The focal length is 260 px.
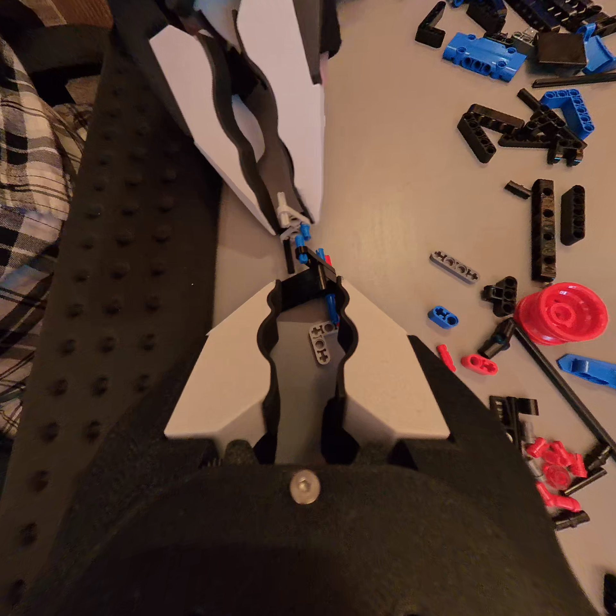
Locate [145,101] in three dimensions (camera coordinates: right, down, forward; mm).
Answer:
(-119, -152, 190)

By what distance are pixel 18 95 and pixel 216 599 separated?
32.4cm

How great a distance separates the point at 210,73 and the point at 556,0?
29.5cm

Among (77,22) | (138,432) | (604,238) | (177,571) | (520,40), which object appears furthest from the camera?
(77,22)

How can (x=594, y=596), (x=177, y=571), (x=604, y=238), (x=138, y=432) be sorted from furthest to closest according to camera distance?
1. (x=604, y=238)
2. (x=594, y=596)
3. (x=138, y=432)
4. (x=177, y=571)

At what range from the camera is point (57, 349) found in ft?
0.469

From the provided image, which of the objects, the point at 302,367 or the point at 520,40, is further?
the point at 520,40

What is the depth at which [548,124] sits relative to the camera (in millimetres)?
178

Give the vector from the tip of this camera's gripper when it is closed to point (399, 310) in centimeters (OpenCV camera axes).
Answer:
(5.5, 1.6, 0.5)

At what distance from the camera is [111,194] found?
16.9 cm

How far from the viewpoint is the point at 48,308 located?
151 millimetres

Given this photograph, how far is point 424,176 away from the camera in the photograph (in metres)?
0.182

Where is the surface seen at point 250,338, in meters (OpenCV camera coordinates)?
(-0.020, 0.011, 0.091)

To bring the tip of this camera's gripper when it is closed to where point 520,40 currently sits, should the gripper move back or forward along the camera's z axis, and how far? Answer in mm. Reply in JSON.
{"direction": "forward", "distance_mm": 46}

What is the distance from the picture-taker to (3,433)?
9.77 inches

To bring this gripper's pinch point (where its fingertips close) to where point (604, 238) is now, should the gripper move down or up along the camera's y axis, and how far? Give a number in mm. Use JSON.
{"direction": "up", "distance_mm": 28}

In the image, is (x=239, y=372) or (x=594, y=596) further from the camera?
(x=594, y=596)

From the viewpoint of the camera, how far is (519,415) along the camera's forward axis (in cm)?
13.8

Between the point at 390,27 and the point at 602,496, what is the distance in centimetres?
35.7

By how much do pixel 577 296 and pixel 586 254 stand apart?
0.145 feet

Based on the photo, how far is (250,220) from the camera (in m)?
0.181

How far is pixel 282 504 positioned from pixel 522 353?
160mm

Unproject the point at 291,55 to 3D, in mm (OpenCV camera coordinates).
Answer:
(-7, -108, 111)

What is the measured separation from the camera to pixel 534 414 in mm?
131

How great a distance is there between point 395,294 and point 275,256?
0.265ft

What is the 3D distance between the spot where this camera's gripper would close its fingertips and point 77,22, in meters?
0.741
